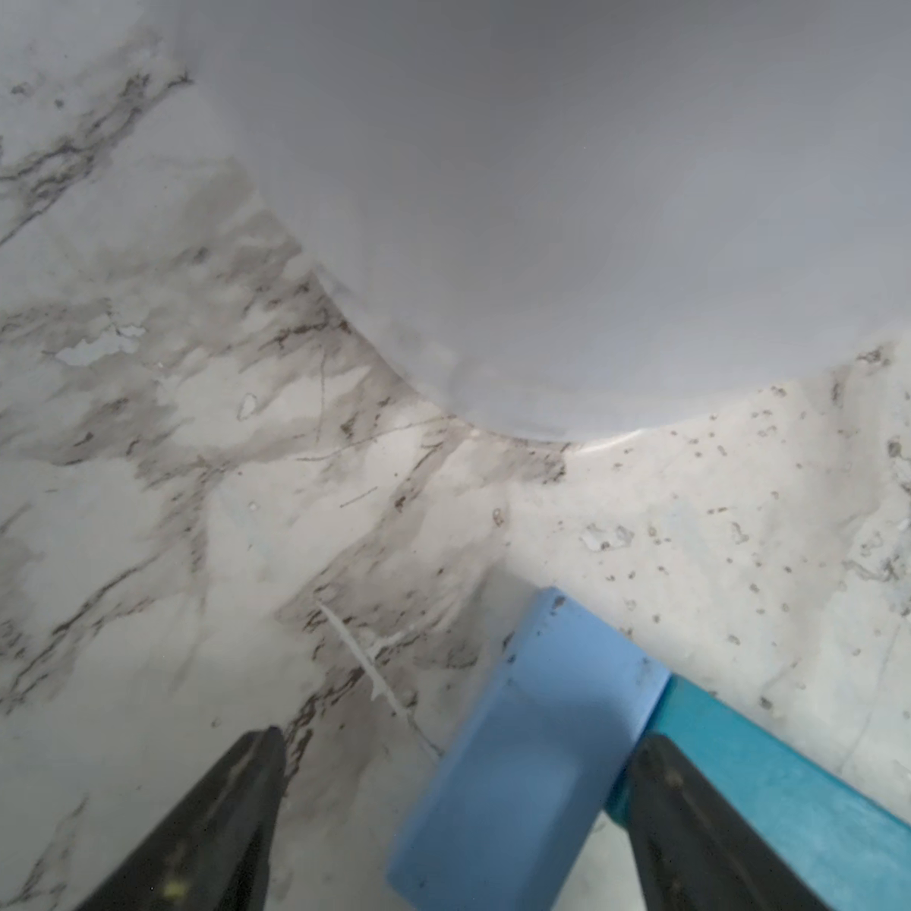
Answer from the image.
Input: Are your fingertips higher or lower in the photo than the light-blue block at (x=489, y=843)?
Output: Higher
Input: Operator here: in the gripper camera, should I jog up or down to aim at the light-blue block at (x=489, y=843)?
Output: Down
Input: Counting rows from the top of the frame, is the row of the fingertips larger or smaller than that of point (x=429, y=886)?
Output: Smaller
